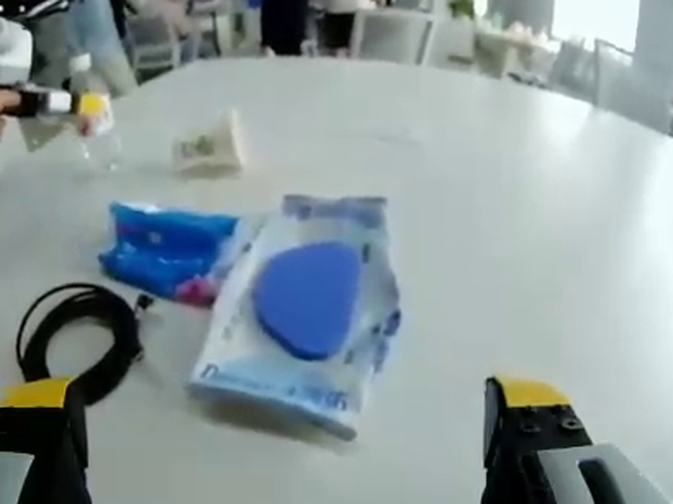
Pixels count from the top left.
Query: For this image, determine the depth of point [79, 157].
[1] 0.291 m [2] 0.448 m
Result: [2] 0.448 m
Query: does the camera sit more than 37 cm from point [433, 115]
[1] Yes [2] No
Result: [1] Yes
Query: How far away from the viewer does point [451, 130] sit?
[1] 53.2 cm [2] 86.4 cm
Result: [1] 53.2 cm
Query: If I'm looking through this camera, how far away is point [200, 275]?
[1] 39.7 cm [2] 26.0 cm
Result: [2] 26.0 cm
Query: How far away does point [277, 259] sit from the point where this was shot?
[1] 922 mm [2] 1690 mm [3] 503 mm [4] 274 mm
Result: [4] 274 mm
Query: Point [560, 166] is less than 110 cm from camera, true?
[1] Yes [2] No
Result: [1] Yes
